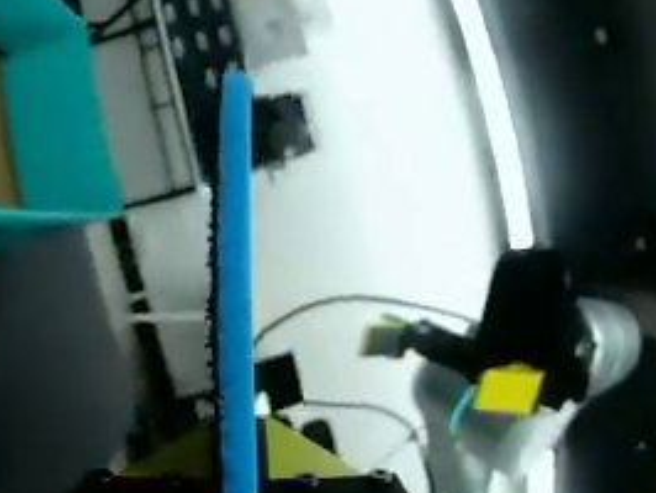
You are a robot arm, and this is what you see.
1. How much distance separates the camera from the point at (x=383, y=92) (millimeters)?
Maybe 3076mm.
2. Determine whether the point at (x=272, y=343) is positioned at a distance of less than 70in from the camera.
no
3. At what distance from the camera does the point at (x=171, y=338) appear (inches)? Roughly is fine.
About 122in from the camera.
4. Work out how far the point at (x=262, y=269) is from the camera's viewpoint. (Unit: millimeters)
Roughly 3111mm from the viewpoint.
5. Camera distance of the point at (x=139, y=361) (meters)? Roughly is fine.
Its depth is about 2.91m.
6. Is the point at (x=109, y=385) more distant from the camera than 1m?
no
